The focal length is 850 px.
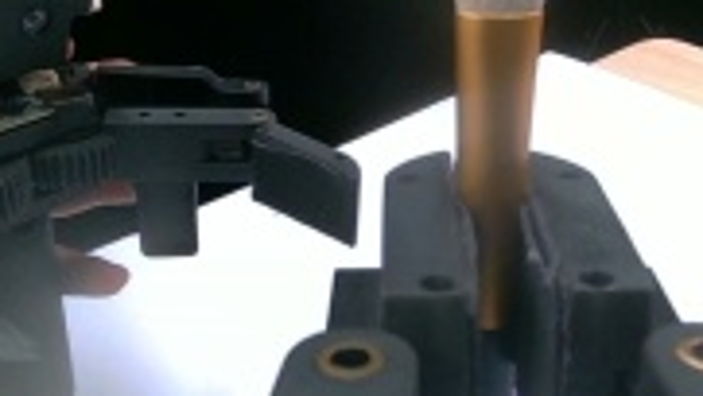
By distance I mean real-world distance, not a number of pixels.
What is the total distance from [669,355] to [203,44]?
118.0 centimetres

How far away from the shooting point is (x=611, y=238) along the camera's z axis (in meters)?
0.08

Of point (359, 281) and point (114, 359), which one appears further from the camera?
point (114, 359)

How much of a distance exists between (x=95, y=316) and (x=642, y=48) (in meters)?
0.44

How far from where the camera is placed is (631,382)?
7.6 cm

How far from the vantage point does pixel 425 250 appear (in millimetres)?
84

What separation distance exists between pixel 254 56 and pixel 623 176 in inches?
33.98

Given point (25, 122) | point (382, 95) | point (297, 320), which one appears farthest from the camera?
point (382, 95)

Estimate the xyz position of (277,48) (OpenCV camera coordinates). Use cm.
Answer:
(-10.8, -22.3, 126.2)

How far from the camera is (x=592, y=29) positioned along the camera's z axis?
5.099 ft

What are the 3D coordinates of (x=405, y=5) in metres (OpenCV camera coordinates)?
(0.088, -0.308, 1.340)

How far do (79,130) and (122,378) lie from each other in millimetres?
213

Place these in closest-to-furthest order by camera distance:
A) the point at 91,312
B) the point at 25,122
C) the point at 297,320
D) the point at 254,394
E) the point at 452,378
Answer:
the point at 452,378 < the point at 25,122 < the point at 254,394 < the point at 297,320 < the point at 91,312

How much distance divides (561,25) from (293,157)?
1.42 meters

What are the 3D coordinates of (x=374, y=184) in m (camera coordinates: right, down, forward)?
(0.015, -0.009, 0.520)

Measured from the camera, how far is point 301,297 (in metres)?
0.44

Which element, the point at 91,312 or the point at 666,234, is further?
the point at 91,312

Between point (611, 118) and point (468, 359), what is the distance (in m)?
0.47

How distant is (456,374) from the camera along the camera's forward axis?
0.08 m

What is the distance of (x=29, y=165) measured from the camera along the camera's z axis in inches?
9.03

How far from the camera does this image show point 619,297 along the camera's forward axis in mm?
74

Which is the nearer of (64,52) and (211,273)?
(64,52)

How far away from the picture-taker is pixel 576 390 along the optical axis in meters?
0.08
